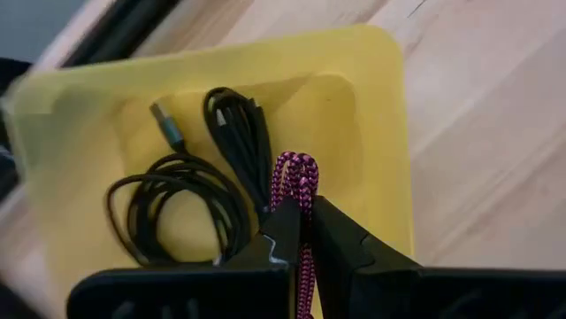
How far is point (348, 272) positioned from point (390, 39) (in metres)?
0.177

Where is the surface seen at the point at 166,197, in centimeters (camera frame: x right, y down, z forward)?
(-8.7, 2.6, 20.9)

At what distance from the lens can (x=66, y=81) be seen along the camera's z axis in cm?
14.5

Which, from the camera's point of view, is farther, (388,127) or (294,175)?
(388,127)

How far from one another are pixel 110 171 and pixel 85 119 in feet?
0.134

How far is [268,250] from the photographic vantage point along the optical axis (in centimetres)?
6.6

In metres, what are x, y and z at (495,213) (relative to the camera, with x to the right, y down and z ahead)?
(0.152, 0.037, 0.204)

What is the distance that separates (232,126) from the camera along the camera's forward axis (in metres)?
0.189

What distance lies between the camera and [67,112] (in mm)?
196

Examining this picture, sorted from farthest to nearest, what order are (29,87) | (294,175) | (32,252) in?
(32,252) > (29,87) > (294,175)

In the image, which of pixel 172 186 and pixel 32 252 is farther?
pixel 32 252

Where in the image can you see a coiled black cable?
(177,208)

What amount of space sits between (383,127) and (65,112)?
0.220 meters

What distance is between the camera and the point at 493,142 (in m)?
0.197

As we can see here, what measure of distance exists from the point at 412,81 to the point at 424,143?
1.71 inches

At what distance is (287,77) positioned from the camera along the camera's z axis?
7.69 inches

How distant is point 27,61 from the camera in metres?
0.194

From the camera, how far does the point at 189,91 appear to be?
0.199 meters
